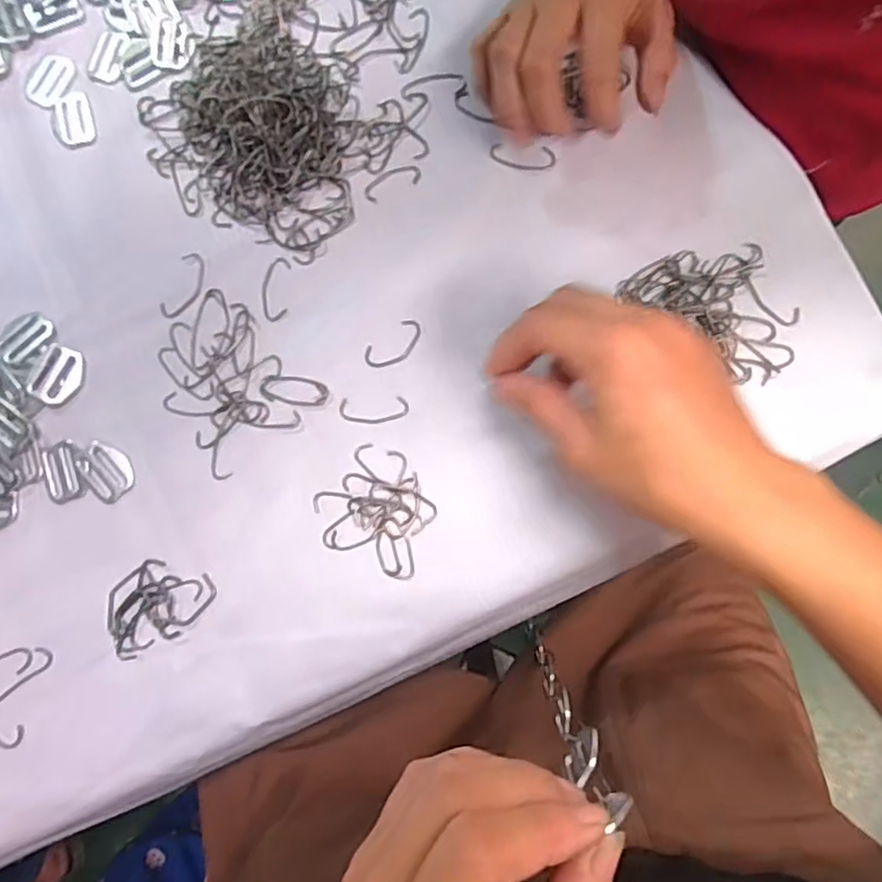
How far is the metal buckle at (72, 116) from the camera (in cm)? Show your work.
Endpoints: (74, 91), (74, 148)
True span ≈ 3.4 cm
Apparent span = 148 − 91 = 57 px
Focal length ≈ 630 px
Distance = focal length × true span / apparent span = 630 × 3.4 / 57 = 37.6 cm
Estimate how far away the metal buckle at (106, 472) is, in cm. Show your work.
Endpoints: (89, 445), (123, 496)
True span ≈ 3.3 cm
Apparent span = √((123 − 89)² + (496 − 445)²) = 61 px
Distance = focal length × true span / apparent span = 630 × 3.3 / 61 = 34.1 cm
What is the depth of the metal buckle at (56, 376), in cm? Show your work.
Endpoints: (76, 350), (43, 404)
True span ≈ 3.5 cm
Apparent span = √((76 − 43)² + (404 − 350)²) = 63 px
Distance = focal length × true span / apparent span = 630 × 3.5 / 63 = 35.0 cm
